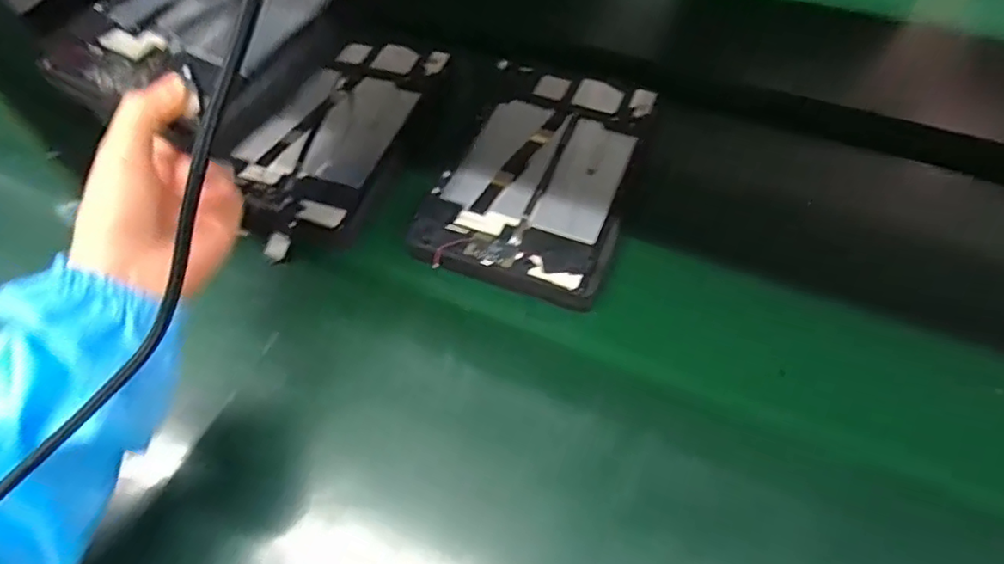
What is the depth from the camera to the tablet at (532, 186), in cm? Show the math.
Edge pixels: (569, 74), (503, 288)
Real span across the view ≈ 19.4 cm
Span in the image = sqrt((569 - 503)^2 + (288 - 74)^2) = 224 px
Focal length ≈ 570 px
Distance from the camera = focal length * real span / span in the image = 570 * 19.4 / 224 = 49.4 cm
